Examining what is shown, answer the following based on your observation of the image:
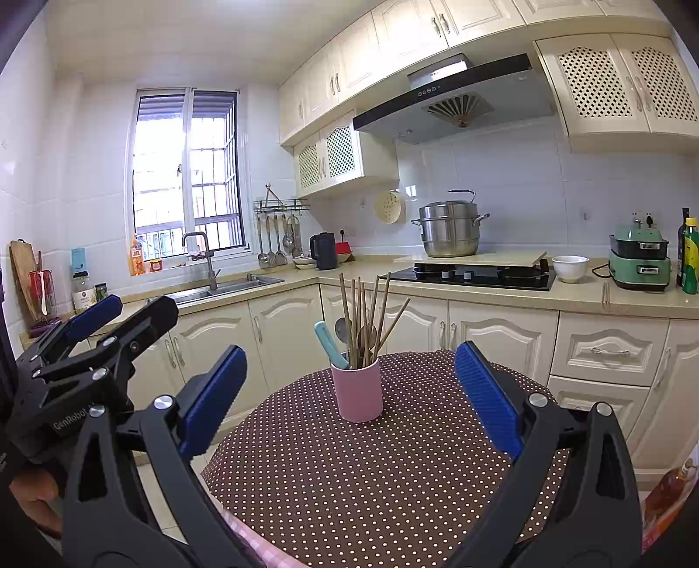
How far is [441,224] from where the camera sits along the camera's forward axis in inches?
43.22

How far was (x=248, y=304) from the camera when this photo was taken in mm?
1253

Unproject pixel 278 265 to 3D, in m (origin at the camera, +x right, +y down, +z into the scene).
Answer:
(-0.528, -0.043, 1.939)

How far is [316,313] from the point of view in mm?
1516

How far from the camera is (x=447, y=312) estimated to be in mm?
921

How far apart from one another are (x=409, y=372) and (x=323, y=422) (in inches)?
9.06

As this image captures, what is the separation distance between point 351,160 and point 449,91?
2.606 ft

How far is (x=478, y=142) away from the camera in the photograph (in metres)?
1.194

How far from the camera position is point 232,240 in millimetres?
1870

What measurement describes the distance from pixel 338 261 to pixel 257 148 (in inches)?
41.75

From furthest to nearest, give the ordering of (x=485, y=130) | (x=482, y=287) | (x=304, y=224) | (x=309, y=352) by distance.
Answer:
(x=304, y=224) > (x=309, y=352) > (x=485, y=130) > (x=482, y=287)

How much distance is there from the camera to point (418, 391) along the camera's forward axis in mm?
479

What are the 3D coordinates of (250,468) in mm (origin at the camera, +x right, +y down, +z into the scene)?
(-149, 294, 303)

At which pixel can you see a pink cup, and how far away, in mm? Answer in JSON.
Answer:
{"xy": [356, 393], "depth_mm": 406}

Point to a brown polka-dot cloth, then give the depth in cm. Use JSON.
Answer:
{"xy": [371, 480], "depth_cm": 27.9}

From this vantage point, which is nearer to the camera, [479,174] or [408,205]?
[479,174]

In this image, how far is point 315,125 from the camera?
1598mm

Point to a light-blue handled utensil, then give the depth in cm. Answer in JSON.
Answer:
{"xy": [330, 345], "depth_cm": 43.4}

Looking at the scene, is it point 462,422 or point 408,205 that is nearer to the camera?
point 462,422

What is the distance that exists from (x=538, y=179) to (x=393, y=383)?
3.764 feet
